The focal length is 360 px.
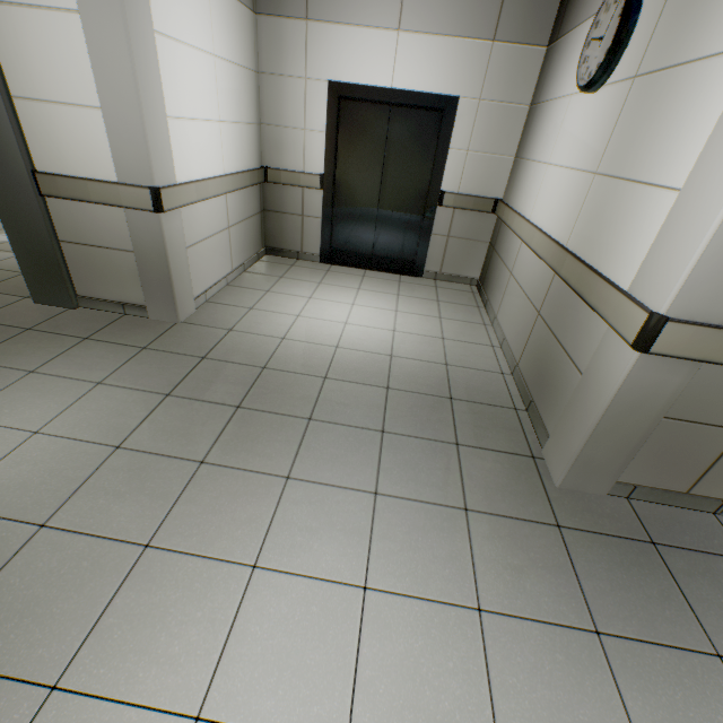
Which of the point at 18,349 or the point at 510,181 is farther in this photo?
the point at 510,181

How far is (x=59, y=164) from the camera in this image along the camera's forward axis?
109 inches

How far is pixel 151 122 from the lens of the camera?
2588mm

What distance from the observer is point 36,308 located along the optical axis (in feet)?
10.8

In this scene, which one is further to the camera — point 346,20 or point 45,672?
point 346,20

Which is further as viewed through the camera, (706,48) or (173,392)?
(173,392)

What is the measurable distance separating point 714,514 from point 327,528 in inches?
90.3

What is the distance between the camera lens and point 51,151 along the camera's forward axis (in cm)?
272

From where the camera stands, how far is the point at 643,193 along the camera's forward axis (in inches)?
72.9

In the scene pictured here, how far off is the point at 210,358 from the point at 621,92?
10.9ft

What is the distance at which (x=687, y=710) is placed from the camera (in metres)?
1.35

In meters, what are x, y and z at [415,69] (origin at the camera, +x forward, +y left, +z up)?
(3.99, -0.59, 3.22)

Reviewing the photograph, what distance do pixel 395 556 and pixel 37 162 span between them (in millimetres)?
3755

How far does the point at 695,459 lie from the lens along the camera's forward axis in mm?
1983

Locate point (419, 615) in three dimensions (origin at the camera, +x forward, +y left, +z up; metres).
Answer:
(1.52, -0.24, -1.07)

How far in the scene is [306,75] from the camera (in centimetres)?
414

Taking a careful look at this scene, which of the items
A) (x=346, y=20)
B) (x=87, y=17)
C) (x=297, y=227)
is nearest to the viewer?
(x=87, y=17)

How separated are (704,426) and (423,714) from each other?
1896 millimetres

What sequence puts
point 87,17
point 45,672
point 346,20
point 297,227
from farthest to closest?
1. point 297,227
2. point 346,20
3. point 87,17
4. point 45,672

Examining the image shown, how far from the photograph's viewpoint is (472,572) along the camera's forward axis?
1.70 m

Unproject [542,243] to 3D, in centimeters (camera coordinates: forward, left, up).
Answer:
(291, -146, 95)

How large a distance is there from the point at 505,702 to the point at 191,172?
4020 mm

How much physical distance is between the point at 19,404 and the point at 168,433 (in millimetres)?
988
